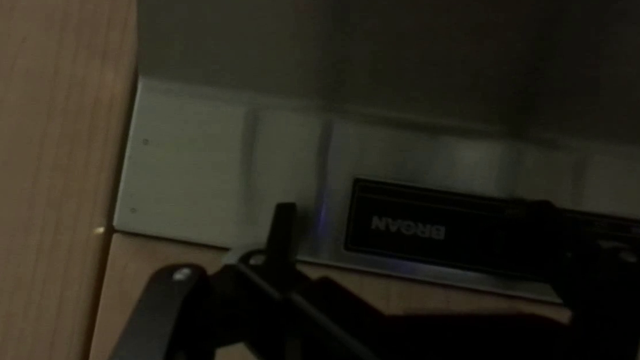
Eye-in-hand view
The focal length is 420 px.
From the lens, point (127, 155) is about 7.2 in away.
Going straight from the panel at (406, 228) to point (293, 60) covers 3.1 in.
The panel at (406, 228) is at a depth of 6.7 in.
The z-distance from the camera to point (431, 35) is 5.4 in.
